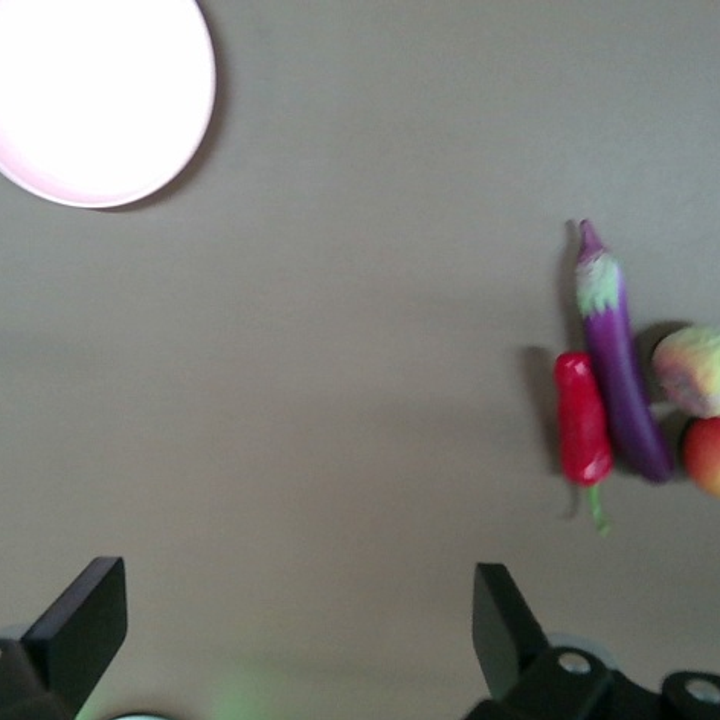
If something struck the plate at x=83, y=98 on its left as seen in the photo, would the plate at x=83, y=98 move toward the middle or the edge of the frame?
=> the middle
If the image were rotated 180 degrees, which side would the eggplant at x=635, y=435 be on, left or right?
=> left
